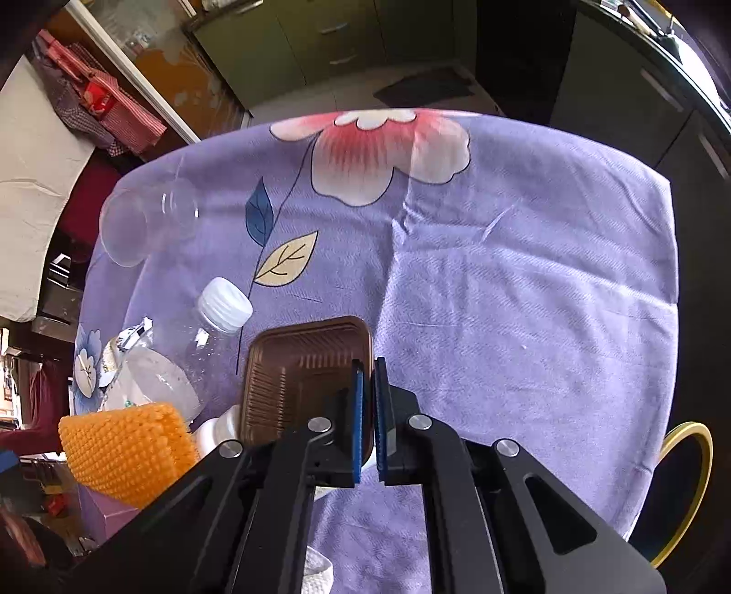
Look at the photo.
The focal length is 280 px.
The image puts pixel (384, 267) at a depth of 160mm.
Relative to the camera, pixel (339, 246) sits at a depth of 170mm.
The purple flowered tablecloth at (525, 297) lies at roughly 137mm from the camera.
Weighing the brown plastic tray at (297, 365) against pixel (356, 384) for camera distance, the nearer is pixel (356, 384).
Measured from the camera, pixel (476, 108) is 1025mm away.
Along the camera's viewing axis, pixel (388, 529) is 120mm out.
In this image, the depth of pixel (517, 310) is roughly 137mm.
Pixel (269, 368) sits 142mm from the camera.
